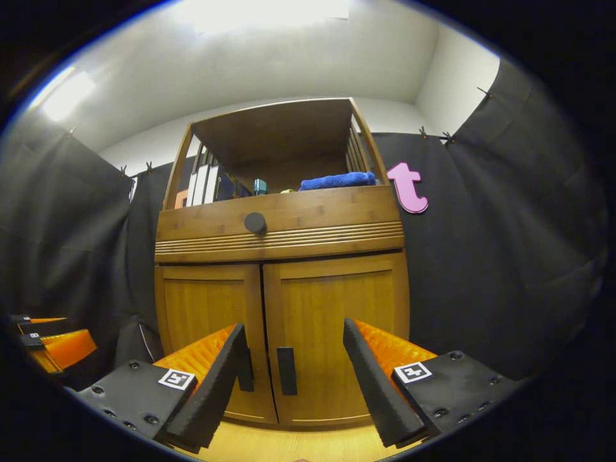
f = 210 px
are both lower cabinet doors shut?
Yes, both lower doors look closed.
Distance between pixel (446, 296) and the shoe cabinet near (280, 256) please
approx. 811 mm
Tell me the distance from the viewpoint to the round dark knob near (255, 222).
approx. 367 mm
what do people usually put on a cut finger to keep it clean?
an adhesive bandage
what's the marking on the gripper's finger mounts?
black-and-white square fiducial tags
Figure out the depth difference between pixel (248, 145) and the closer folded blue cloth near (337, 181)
approx. 306 mm
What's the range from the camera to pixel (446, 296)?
approx. 723 mm
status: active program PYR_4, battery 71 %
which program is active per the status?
The active program is PYR_4.
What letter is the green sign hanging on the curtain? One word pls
Pink
